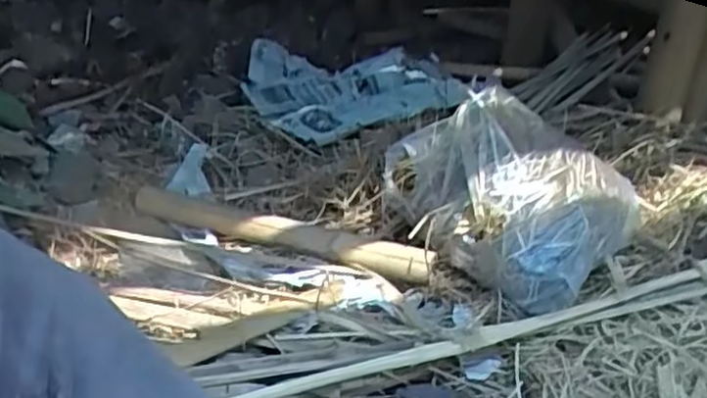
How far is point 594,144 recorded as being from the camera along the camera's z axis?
3.954 ft

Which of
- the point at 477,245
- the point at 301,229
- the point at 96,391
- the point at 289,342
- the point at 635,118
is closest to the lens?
the point at 96,391

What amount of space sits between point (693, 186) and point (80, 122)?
40.71 inches

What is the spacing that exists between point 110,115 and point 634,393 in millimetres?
993

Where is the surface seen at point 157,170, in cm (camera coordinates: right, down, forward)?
(-32.9, -4.8, 118.5)

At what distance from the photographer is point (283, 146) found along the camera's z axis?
48.32 inches

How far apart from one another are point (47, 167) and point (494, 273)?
0.673 meters

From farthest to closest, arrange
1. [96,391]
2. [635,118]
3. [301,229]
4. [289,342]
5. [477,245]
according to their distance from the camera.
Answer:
[635,118] > [301,229] > [477,245] > [289,342] > [96,391]

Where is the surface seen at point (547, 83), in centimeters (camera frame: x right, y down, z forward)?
(40.8, -24.2, 148.3)

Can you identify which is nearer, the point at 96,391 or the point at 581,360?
the point at 96,391

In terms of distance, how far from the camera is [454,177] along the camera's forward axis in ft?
2.994

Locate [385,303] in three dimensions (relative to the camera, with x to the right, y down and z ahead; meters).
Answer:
(0.041, 0.133, 0.903)

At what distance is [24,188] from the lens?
3.262 ft

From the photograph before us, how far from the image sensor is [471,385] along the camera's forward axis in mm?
798

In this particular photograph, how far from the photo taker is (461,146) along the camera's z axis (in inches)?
35.48

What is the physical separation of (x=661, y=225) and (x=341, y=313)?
1.640ft

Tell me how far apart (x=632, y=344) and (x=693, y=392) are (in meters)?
0.082

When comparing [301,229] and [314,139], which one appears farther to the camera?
[314,139]

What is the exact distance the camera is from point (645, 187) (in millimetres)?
1061

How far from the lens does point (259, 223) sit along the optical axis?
0.980m

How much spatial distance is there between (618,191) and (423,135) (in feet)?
0.862

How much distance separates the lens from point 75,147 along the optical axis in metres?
1.218
